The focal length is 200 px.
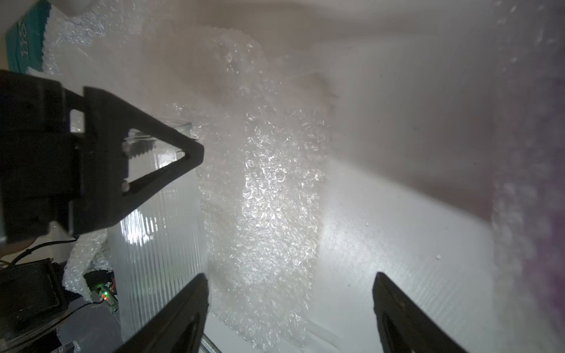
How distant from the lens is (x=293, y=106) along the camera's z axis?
6.52 inches

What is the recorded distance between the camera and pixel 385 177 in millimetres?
143

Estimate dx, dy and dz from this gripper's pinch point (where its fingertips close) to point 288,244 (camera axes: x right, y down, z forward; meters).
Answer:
(0.005, 0.010, 0.091)

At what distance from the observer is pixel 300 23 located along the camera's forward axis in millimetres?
155

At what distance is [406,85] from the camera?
0.131 metres

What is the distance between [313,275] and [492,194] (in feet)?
0.450

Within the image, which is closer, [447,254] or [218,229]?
[447,254]

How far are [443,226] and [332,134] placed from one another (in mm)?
95

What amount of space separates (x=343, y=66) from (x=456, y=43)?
6.5 centimetres

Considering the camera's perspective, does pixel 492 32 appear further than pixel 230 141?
No

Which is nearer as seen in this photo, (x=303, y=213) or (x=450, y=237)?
(x=450, y=237)

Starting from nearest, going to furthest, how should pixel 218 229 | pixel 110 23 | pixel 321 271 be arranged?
pixel 321 271
pixel 218 229
pixel 110 23

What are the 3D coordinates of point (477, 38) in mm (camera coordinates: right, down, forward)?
(111, -73, 113)

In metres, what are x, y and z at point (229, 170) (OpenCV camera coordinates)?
(-0.055, -0.004, 0.205)

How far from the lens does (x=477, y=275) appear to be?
0.419 feet

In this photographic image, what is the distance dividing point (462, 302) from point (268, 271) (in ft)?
0.500

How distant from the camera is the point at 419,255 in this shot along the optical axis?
5.54 inches

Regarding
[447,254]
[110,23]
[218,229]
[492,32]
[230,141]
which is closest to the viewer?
[492,32]

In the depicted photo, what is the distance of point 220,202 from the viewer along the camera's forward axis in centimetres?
21.7

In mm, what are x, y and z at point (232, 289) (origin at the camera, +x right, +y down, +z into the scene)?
(-59, 124, 229)

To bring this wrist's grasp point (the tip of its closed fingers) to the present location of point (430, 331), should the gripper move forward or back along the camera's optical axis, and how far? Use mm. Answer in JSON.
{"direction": "back", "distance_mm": 32}

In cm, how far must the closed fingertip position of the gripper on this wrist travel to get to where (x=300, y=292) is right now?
10.9

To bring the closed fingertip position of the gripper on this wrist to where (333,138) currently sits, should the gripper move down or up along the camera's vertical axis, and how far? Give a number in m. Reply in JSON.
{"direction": "up", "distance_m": 0.077}

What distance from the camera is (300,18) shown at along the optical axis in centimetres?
15.4

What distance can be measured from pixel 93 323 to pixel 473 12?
60.0cm

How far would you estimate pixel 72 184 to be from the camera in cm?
10.8

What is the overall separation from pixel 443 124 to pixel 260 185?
0.474 ft
